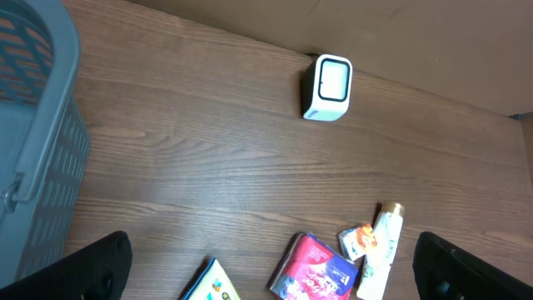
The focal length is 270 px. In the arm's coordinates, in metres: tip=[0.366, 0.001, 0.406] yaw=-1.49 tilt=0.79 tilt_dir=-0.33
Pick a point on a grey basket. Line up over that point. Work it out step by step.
Grey basket: pixel (43, 130)
Spot straight below the gripper: (177, 224)
Offset right in the picture ≈ -0.116 m
Offset up in the picture ≈ 0.068 m
Picture right, in the arm's axes = (cos(yaw), sin(yaw)) = (cos(-1.49), sin(-1.49)) = (0.081, -0.997)
Picture up, in the arm's axes = (-sin(yaw), cos(yaw)) = (0.997, 0.081)
Move = offset right * picture right + offset up * picture up = -0.116 * (0.081, -0.997) + 0.068 * (0.997, 0.081) = (0.058, 0.121) m
Target = tip + move = (0.366, 0.001) + (0.058, 0.121) = (0.424, 0.122) m
Length of the move = sqrt(0.058^2 + 0.121^2) = 0.134 m
Already lined up (within 0.02 m)? 0.134 >= 0.02, so no
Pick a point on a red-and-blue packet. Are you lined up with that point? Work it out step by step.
Red-and-blue packet: pixel (315, 276)
Spot straight below the gripper: (177, 224)
Offset right in the picture ≈ 0.237 m
Offset up in the picture ≈ -0.086 m
Picture right, in the arm's axes = (cos(yaw), sin(yaw)) = (cos(-1.49), sin(-1.49)) = (0.081, -0.997)
Picture up, in the arm's axes = (-sin(yaw), cos(yaw)) = (0.997, 0.081)
Move = offset right * picture right + offset up * picture up = 0.237 * (0.081, -0.997) + (-0.086) * (0.997, 0.081) = (-0.067, -0.243) m
Target = tip + move = (0.366, 0.001) + (-0.067, -0.243) = (0.299, -0.242) m
Length of the move = sqrt((-0.067)^2 + (-0.243)^2) = 0.252 m
Lined up (within 0.02 m)? 0.252 >= 0.02, so no
